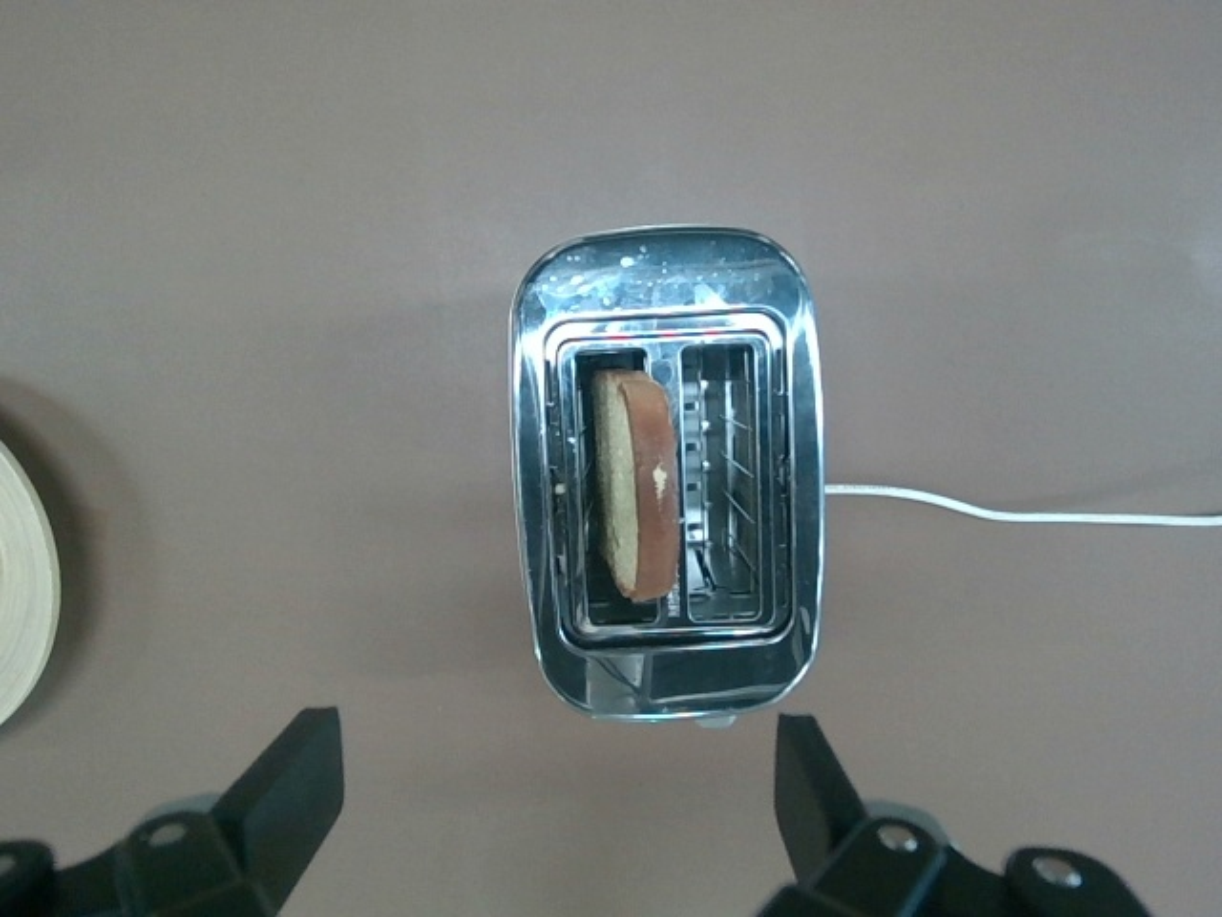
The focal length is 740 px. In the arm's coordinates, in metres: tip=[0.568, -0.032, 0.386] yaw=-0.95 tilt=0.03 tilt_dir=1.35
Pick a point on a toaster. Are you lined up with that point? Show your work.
Toaster: pixel (669, 677)
Spot straight below the gripper: (599, 536)
Error right in the image ≈ 0.035 m
Error up in the image ≈ -0.071 m
Image right, in the arm's axes = (cos(yaw), sin(yaw)) = (cos(-0.95), sin(-0.95)) = (0.582, -0.813)
Image up, in the arm's axes = (-sin(yaw), cos(yaw)) = (0.813, 0.582)
Move = error right * image right + error up * image up = 0.035 * (0.582, -0.813) + (-0.071) * (0.813, 0.582) = (-0.037, -0.070) m
New position = tip + move = (0.568, -0.032) + (-0.037, -0.070) = (0.531, -0.102) m
Length of the move = sqrt((-0.037)^2 + (-0.070)^2) = 0.079 m
Lined up (within 0.02 m)? 0.079 >= 0.02, so no
